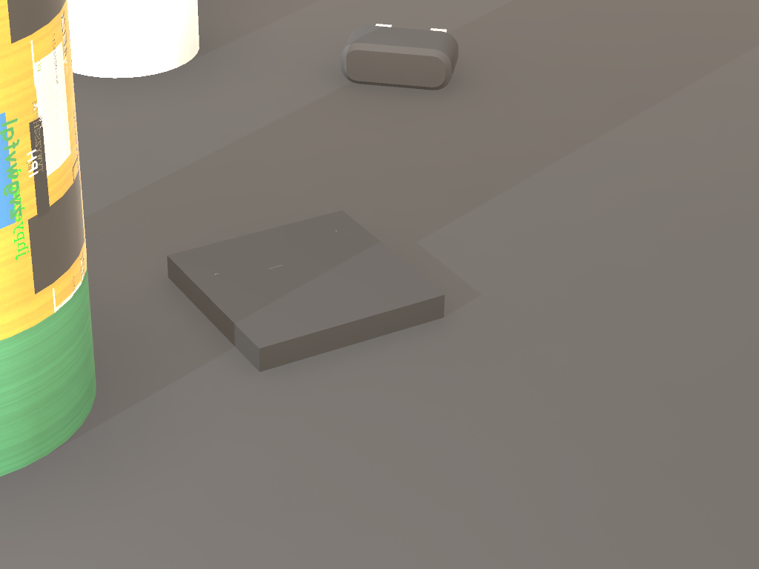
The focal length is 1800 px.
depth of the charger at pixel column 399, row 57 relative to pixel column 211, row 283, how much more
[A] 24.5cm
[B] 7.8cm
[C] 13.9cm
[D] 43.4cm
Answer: [C] 13.9cm
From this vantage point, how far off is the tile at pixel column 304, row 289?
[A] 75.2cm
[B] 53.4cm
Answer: [B] 53.4cm
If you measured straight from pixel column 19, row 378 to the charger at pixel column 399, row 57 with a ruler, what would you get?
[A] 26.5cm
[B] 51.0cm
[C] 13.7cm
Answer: [A] 26.5cm
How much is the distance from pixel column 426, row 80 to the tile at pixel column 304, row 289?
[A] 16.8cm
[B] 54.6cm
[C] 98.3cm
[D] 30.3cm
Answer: [A] 16.8cm
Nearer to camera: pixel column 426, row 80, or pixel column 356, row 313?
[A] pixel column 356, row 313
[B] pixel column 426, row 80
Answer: [A] pixel column 356, row 313
